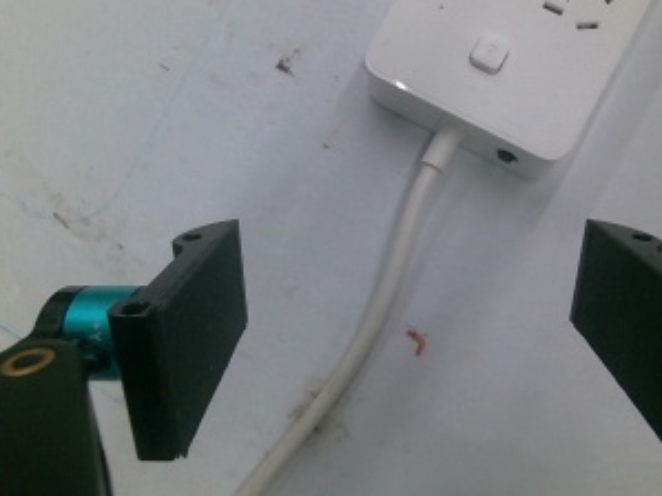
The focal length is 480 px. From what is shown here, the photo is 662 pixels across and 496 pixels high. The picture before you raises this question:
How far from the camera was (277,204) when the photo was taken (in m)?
0.21

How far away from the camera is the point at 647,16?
7.61 inches

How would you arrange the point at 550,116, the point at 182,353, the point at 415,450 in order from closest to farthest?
the point at 182,353, the point at 550,116, the point at 415,450

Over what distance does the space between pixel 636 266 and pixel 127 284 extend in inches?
7.94

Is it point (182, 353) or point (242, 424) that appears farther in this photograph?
point (242, 424)

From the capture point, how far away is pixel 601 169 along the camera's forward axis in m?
0.19

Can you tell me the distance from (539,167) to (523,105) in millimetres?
24

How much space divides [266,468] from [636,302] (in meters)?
0.16

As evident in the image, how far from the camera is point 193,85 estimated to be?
226mm

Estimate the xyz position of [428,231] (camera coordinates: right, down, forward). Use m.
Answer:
(0.041, -0.007, 0.200)

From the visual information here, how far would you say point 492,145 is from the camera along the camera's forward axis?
0.18 meters

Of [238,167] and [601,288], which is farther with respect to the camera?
[238,167]

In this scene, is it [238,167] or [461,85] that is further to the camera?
[238,167]

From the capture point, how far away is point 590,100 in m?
0.17

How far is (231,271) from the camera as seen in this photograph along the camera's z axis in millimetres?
108

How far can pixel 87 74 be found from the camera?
236 millimetres

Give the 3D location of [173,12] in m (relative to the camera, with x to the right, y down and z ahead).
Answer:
(-0.074, -0.113, 0.232)

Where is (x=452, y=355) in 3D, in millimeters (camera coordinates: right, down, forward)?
(50, 44, 193)

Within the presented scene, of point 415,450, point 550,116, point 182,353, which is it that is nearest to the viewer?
point 182,353

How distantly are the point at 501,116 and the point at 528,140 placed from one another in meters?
0.01

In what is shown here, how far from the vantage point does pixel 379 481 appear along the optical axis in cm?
19.3

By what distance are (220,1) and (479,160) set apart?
5.63 inches
